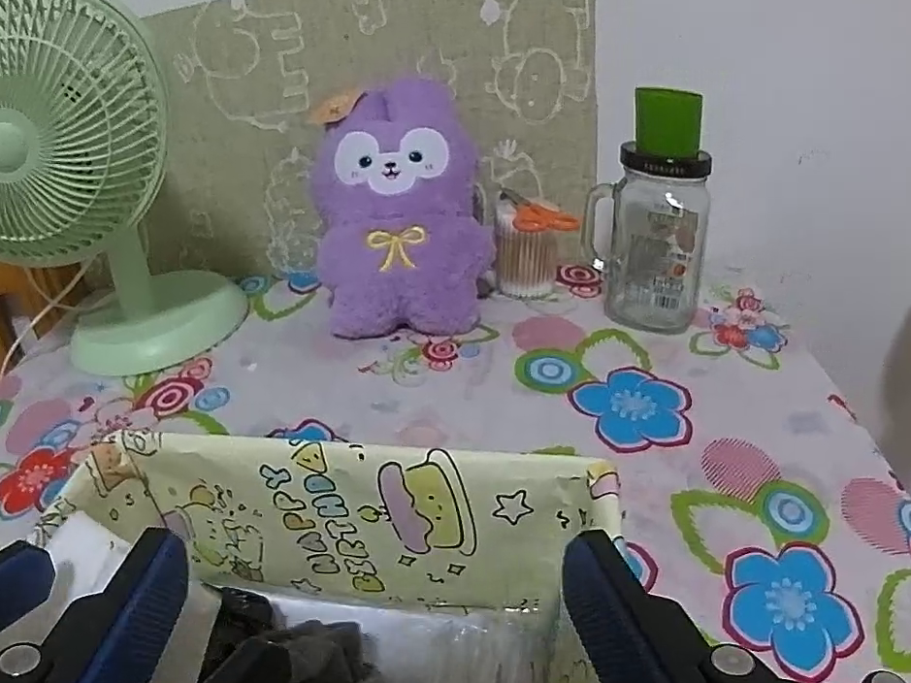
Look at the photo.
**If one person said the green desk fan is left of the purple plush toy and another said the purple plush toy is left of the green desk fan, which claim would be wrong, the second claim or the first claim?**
The second claim.

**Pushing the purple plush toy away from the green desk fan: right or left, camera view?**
Right.

